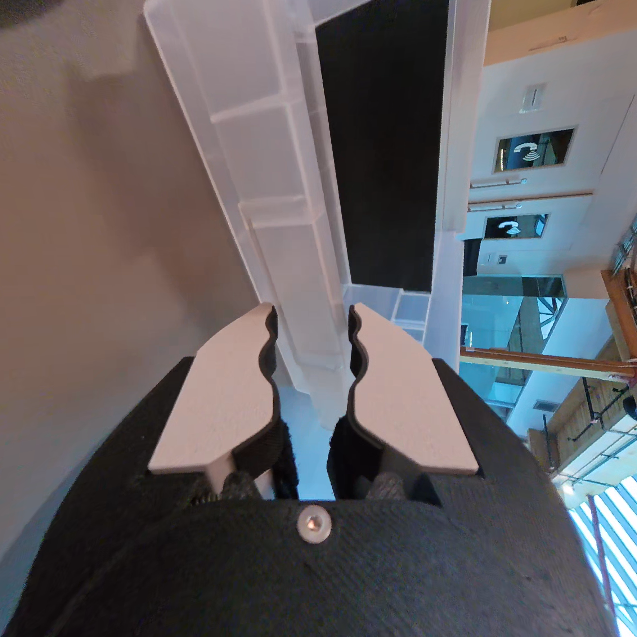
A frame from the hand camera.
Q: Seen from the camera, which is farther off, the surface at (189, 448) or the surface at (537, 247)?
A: surface at (537, 247)
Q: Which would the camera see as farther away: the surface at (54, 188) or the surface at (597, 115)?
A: surface at (597, 115)
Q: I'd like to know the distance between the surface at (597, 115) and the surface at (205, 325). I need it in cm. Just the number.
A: 519.8
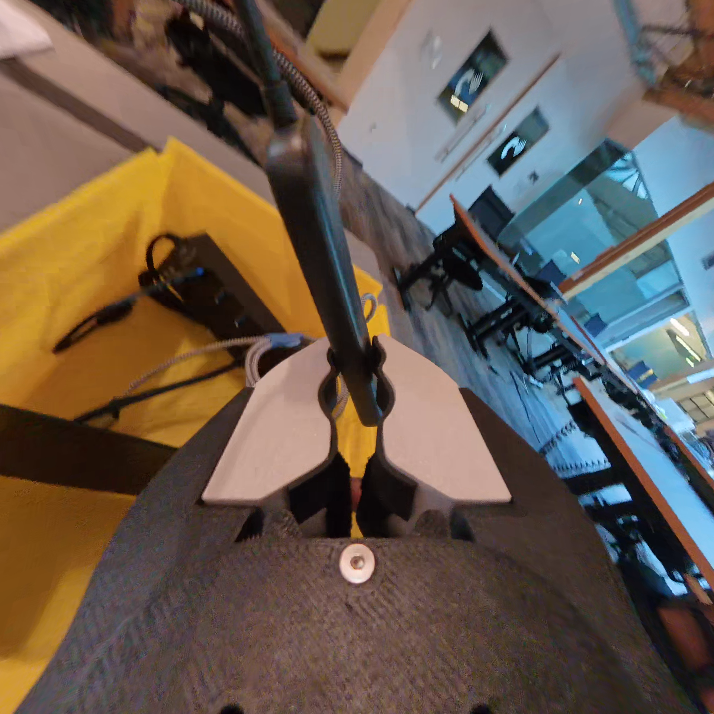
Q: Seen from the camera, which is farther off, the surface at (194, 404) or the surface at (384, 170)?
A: surface at (384, 170)
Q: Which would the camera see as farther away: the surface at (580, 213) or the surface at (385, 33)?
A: surface at (580, 213)
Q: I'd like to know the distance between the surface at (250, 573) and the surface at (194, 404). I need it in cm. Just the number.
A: 21.0
